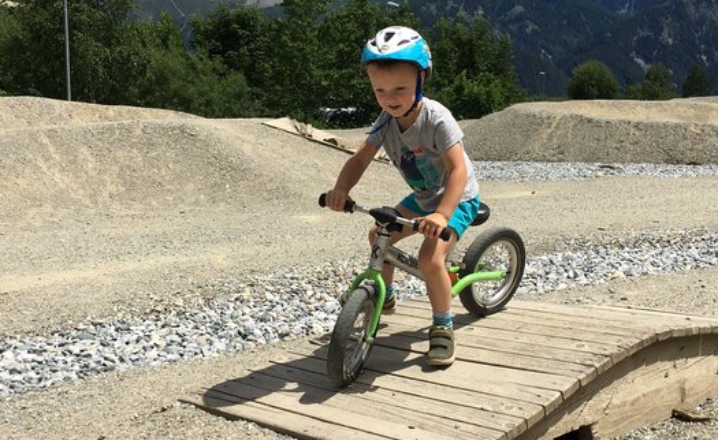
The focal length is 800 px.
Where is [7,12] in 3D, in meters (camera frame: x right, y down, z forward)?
(-21.01, -12.41, 47.43)

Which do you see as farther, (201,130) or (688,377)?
(201,130)

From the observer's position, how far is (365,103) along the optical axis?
209ft

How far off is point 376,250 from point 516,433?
1638 mm

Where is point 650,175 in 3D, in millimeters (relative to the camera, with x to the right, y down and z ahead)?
(10173, -1554, 27459)

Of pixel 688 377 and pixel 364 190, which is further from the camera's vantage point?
pixel 364 190

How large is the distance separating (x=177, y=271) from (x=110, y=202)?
25.3 feet

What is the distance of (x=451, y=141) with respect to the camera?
550cm

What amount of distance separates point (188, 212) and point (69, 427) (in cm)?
1330

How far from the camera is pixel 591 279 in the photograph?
10823 mm

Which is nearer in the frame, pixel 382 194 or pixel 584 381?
pixel 584 381

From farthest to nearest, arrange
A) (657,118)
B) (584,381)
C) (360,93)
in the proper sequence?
(360,93) → (657,118) → (584,381)

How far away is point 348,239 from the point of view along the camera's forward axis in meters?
14.6

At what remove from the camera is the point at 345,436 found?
4.72 metres

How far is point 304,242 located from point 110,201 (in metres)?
6.86

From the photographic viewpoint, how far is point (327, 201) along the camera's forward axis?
5.72 m

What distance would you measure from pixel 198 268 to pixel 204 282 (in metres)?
1.07

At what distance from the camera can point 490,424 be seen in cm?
460

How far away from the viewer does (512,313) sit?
682cm

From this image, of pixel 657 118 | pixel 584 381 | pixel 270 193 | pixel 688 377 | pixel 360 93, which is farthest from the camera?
pixel 360 93

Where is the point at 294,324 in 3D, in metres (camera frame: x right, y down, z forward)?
(-0.72, 1.17, 9.06)

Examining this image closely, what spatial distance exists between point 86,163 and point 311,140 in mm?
8018

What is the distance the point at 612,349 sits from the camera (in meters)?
5.34
